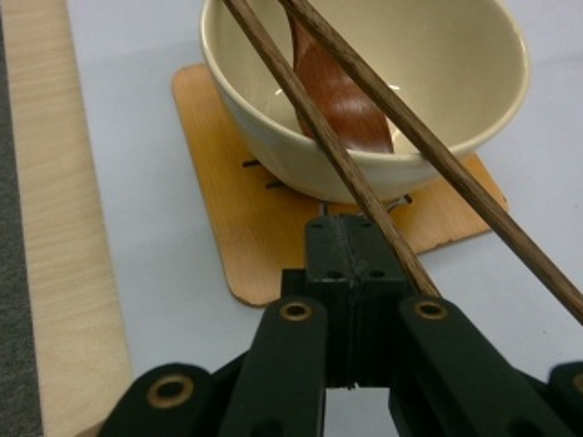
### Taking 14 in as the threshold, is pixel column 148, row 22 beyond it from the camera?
No

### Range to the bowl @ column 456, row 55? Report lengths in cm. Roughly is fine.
About 18 cm

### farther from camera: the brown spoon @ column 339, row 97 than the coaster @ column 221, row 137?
No

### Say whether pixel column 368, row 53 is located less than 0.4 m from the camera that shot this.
Yes

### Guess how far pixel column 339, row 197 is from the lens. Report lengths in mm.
About 151 mm

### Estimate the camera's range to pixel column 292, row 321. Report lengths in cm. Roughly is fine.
About 7 cm

